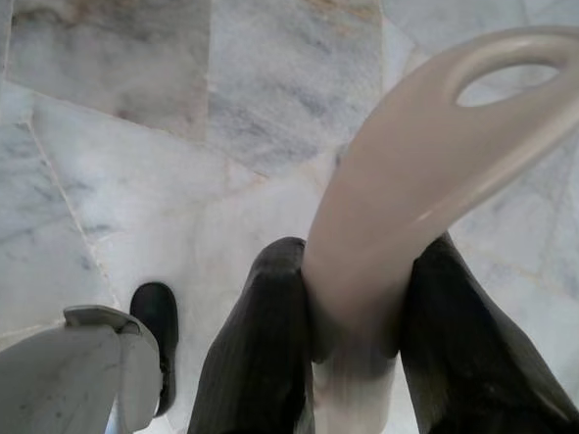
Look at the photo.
How far is point 384,73 beyond point 109,417 as seen from the camera? A rough figure will do.
463mm

I need the actual distance from point 80,199 to point 46,309, not the on-screen one. A rough figure will do.
182mm

Straight-line distance, point 109,417 to point 323,292? A rough figure will do.
292mm

